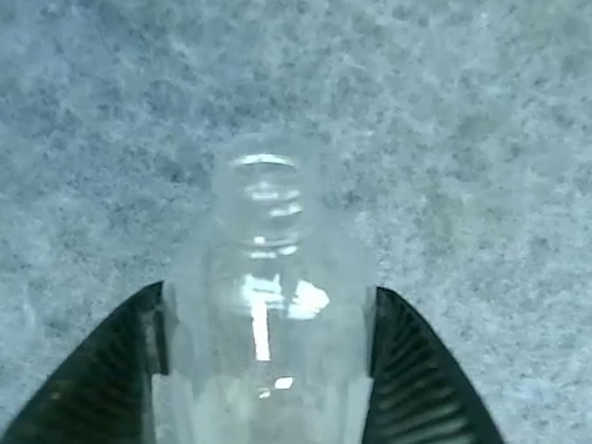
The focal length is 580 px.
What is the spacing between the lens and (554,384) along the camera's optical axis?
16.4cm

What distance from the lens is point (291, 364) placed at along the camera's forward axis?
14.1 centimetres

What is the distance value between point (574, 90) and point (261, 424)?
10.9 centimetres

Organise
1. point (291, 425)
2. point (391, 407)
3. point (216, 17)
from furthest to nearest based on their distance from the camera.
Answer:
point (291, 425), point (216, 17), point (391, 407)

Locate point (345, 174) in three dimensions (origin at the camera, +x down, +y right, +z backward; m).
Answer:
(-0.011, 0.012, -0.139)

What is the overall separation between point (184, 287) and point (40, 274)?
0.038 m

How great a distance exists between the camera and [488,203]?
0.473 ft

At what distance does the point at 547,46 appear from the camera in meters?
0.131

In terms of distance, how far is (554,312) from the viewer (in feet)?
0.513

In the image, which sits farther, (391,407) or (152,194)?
(152,194)

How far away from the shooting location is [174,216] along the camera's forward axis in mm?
140

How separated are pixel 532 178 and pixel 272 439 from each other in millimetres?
91

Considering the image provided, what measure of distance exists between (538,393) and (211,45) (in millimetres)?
128

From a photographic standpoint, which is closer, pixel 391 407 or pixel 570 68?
pixel 391 407

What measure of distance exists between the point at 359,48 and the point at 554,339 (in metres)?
0.094

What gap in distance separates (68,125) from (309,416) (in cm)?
9.0

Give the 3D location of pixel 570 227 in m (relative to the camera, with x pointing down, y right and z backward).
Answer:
(0.001, 0.069, -0.148)

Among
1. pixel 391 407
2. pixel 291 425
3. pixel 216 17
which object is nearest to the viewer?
pixel 391 407

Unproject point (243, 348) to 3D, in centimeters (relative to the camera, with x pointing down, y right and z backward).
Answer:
(3.0, -1.2, -13.9)

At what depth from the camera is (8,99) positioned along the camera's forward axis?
0.128 m

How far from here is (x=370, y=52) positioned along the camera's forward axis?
0.129 m

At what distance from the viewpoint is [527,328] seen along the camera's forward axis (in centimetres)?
15.8
